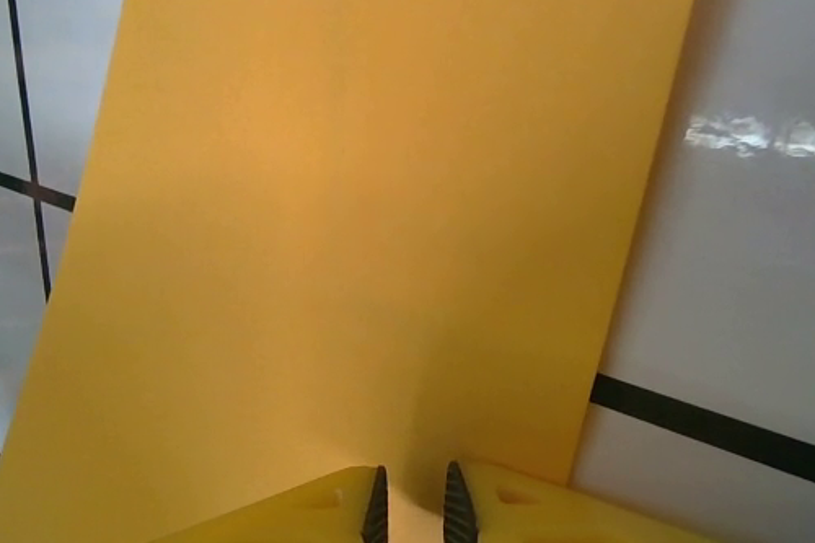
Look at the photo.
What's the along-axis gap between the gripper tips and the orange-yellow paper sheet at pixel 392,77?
Approx. 19 mm.
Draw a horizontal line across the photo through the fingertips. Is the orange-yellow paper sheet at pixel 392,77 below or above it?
Above.
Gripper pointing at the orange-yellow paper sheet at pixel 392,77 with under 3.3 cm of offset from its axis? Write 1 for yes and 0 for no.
0
